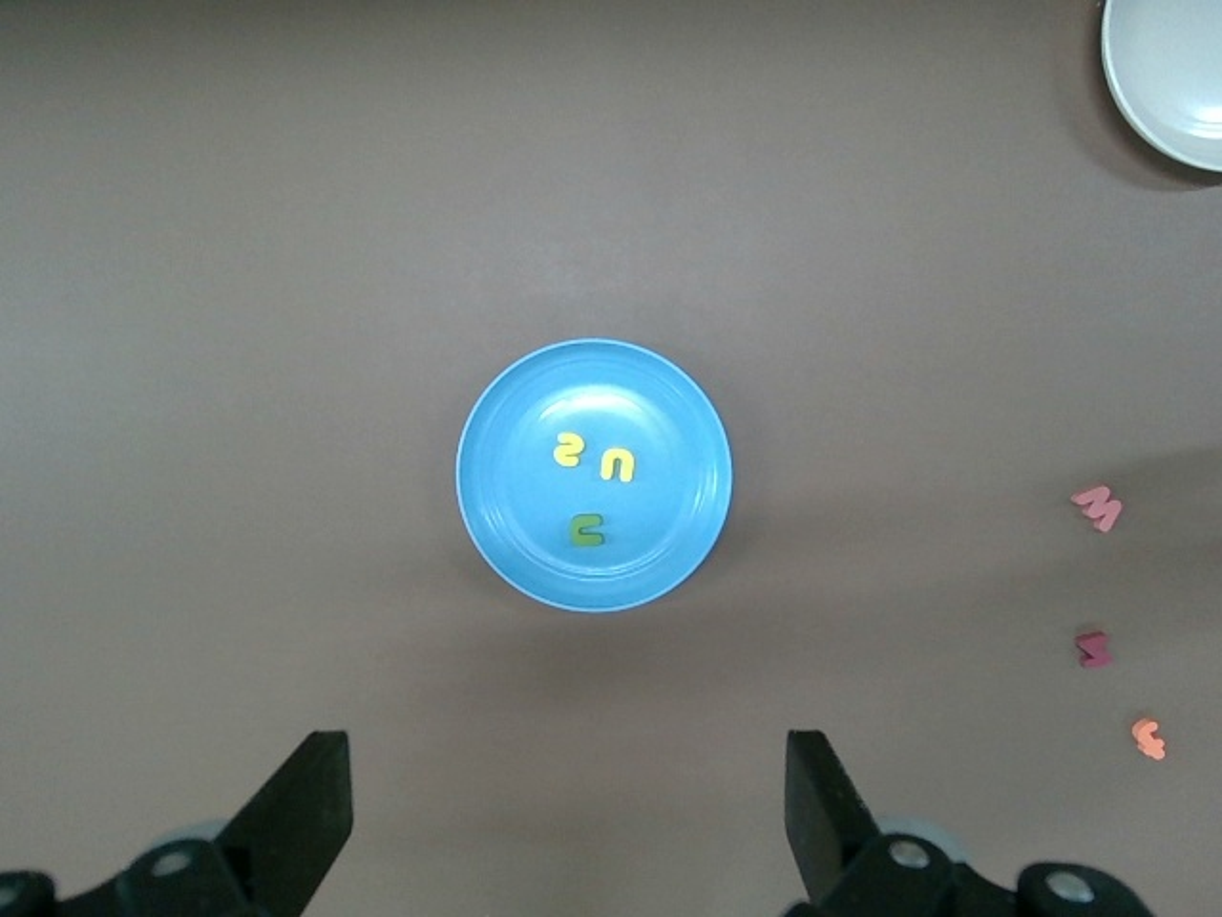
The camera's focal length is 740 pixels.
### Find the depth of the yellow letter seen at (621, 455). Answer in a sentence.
The distance from the camera to the yellow letter seen at (621, 455) is 54.5 centimeters.

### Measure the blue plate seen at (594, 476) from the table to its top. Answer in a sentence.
As it sits, the blue plate seen at (594, 476) is 2.1 centimeters tall.

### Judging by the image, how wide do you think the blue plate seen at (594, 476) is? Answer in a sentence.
The physical width of the blue plate seen at (594, 476) comes out to 19.6 centimeters.

